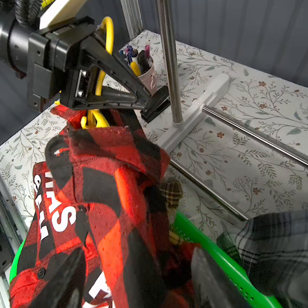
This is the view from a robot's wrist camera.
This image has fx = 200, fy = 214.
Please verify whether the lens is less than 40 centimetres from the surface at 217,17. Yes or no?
No.
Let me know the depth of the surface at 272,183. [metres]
The estimated depth of the surface at 272,183 from the camera is 0.416 metres.
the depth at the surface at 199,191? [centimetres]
The surface at 199,191 sits 43.2 centimetres from the camera.
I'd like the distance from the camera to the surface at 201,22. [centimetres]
Looking through the camera, the surface at 201,22 is about 60.6 centimetres away.
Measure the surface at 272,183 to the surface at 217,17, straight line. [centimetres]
The distance from the surface at 272,183 to the surface at 217,17 is 43.9 centimetres.
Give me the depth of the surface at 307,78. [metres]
The range from the camera to the surface at 307,78 is 0.510 metres.
